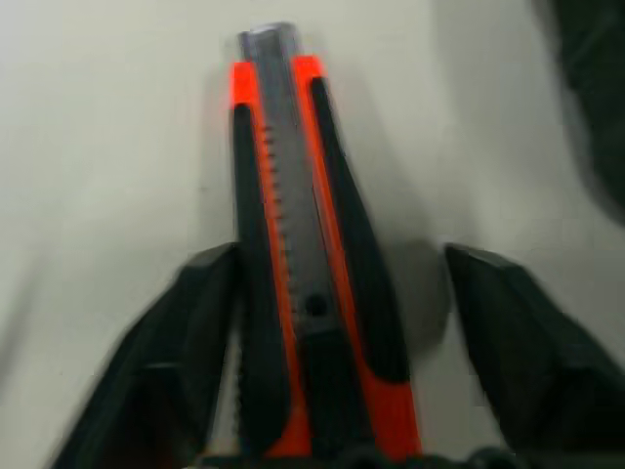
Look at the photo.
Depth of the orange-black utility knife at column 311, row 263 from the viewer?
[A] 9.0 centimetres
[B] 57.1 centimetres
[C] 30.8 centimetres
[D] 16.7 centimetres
A
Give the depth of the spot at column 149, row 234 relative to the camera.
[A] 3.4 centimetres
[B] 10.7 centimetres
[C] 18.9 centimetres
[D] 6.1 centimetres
B
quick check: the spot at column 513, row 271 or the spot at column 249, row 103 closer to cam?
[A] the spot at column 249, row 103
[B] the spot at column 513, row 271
B
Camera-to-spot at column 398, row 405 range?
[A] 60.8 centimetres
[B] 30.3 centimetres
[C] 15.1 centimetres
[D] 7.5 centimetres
D
